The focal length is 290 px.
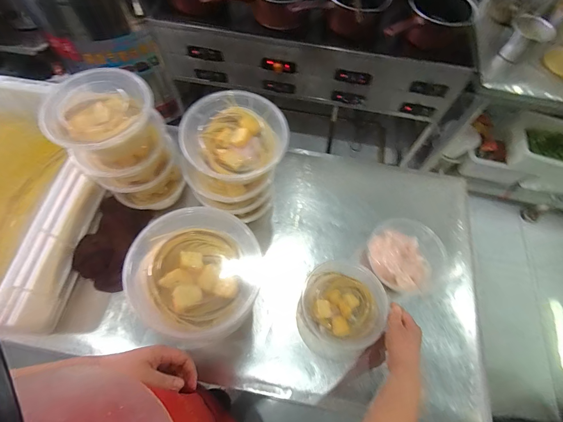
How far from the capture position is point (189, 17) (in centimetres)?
120.9

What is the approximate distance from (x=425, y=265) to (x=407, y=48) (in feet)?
2.86

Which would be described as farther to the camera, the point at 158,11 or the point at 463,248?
the point at 158,11

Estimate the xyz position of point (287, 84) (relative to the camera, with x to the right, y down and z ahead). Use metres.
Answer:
(0.028, -0.550, 1.274)

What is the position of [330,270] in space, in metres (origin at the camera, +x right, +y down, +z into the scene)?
(0.105, 0.127, 0.626)

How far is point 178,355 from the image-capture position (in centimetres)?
46.6

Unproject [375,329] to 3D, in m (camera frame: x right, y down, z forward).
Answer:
(0.190, 0.238, 0.592)

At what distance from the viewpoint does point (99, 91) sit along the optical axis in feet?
1.70

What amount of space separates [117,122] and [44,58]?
1578 millimetres

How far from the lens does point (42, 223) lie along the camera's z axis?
1.757ft

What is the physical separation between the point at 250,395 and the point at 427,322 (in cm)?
88.8

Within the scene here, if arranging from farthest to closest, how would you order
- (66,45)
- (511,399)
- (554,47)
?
(511,399) → (66,45) → (554,47)

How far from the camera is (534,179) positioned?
5.058 ft

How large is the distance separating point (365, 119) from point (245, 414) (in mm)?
1633

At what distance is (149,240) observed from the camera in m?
0.40

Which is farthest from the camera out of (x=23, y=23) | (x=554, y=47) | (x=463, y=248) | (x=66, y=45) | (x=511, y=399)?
(x=23, y=23)

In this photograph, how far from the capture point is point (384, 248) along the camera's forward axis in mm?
647

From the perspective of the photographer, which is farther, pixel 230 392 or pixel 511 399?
pixel 511 399

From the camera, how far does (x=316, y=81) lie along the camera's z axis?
124.2 centimetres

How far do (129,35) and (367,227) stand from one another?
126.7 centimetres

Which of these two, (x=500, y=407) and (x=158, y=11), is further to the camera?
(x=500, y=407)

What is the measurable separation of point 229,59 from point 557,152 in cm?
172.2

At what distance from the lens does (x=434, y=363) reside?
0.62 meters
